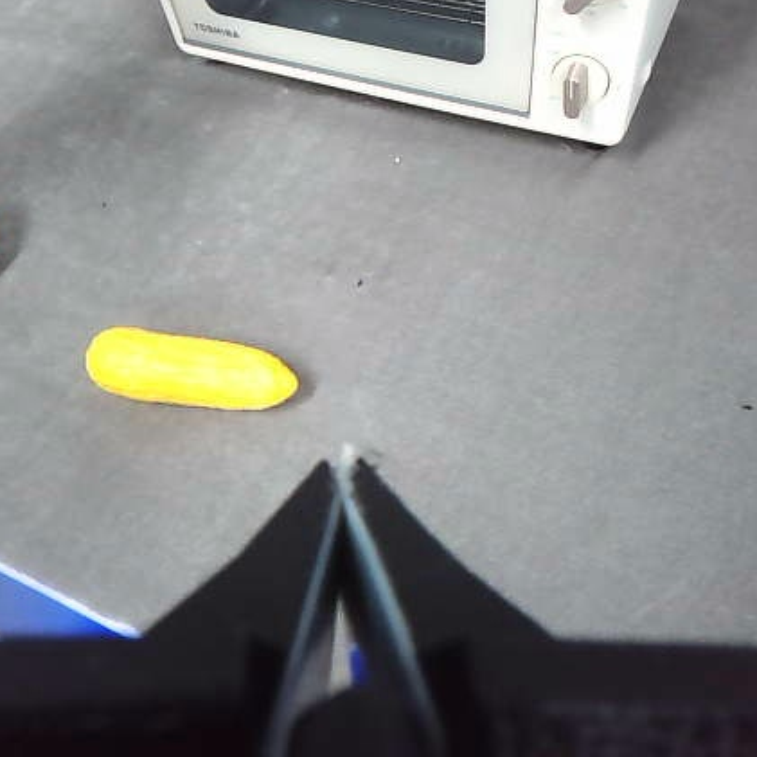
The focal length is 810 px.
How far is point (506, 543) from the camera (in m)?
0.447
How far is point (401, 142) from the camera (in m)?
0.622
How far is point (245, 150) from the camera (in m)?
0.639
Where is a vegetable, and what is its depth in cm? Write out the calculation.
Location: (133, 362)
Endpoints: (87, 356), (295, 387)
Apparent size = √((295 - 87)² + (387 - 356)²) = 210 px
Physical size ≈ 13.2 cm
Depth = focal length × physical size / apparent size = 810 × 13.2 / 210 = 50.9 cm
